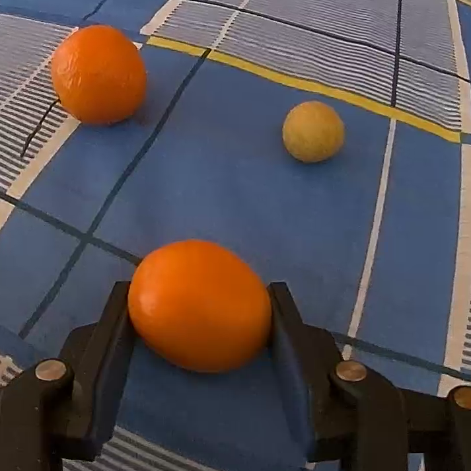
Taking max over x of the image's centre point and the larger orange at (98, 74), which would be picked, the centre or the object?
the centre
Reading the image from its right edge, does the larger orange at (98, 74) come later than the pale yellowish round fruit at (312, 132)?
yes
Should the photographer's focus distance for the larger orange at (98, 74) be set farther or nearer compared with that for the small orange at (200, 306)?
farther
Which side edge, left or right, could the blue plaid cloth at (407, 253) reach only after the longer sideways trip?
left
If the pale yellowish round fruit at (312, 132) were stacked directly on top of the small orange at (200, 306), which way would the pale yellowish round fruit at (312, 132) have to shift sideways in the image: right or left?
left
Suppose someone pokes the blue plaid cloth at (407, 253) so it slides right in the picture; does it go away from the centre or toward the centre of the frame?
away from the centre
